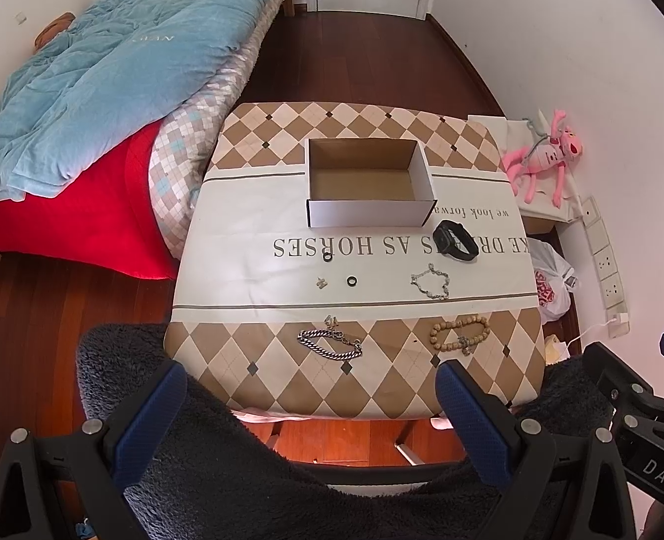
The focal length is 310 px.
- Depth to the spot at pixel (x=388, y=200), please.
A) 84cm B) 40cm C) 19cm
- B
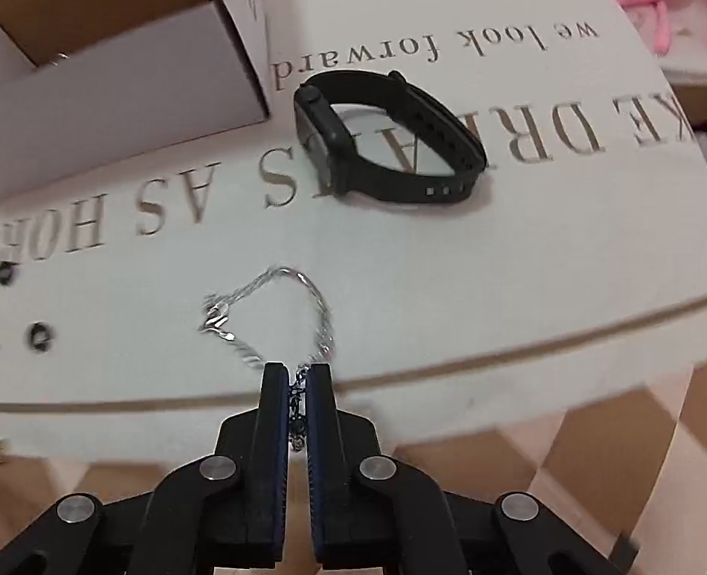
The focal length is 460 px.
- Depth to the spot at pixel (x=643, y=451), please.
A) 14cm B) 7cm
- A
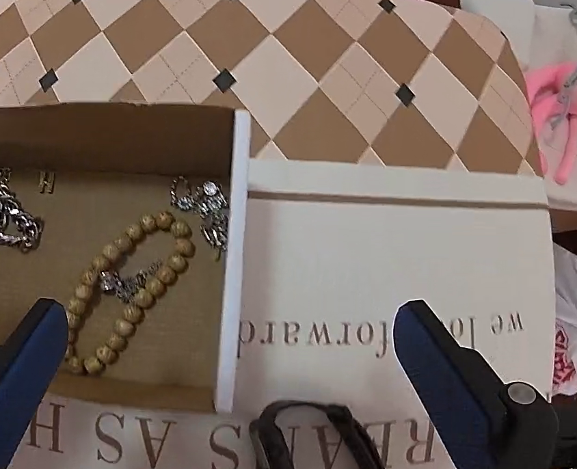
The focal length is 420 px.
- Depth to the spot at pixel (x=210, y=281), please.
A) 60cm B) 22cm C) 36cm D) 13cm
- B
